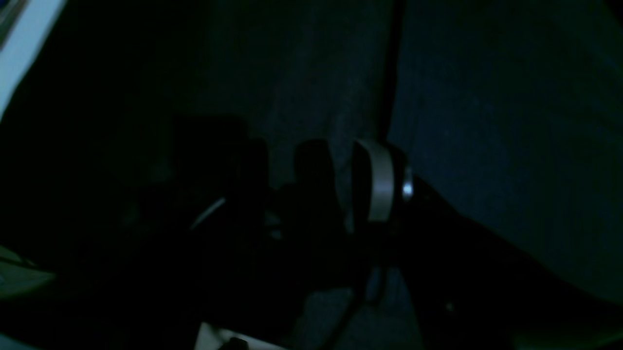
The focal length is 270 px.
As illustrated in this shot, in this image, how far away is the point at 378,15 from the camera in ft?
0.593

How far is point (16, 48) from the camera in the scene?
0.504ft

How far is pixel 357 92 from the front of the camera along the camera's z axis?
0.173 metres

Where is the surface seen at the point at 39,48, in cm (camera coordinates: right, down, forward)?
(-16.7, -7.8, 15.5)

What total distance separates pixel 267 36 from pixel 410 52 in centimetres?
9.7

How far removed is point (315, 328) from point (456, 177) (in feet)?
0.419

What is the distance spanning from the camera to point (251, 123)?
0.161m

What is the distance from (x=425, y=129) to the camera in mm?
175

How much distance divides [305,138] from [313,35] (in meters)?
0.070

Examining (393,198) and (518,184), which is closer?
(393,198)

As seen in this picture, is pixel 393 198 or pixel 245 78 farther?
pixel 245 78

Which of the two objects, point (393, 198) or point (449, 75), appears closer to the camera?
point (393, 198)

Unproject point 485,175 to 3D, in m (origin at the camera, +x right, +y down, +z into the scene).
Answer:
(0.112, -0.001, 0.175)

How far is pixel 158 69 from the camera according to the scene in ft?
0.528

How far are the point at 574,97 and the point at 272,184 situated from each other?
0.745 feet

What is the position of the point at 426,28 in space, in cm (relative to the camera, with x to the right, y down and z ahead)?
(7.7, -10.5, 18.6)

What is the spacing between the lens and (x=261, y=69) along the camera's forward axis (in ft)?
0.547

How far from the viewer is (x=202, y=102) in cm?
16.0

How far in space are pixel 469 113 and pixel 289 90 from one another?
0.405 feet

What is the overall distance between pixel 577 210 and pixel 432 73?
0.137 metres

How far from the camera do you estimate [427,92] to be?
0.179 meters
